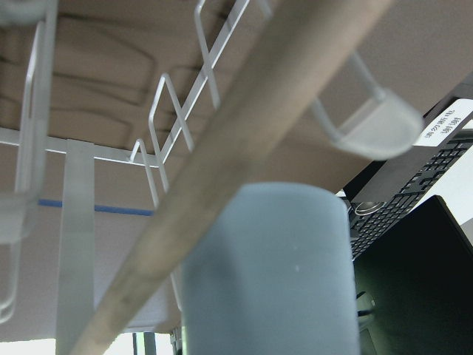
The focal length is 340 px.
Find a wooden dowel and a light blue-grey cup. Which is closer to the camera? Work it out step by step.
Wooden dowel: at (309, 37), depth ≈ 5.2 cm
Light blue-grey cup: at (268, 281), depth ≈ 9.9 cm
Depths: 5.2 < 9.9
Closer to the camera: wooden dowel
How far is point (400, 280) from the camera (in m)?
0.470
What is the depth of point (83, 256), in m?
0.215
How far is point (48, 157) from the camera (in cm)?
27.9
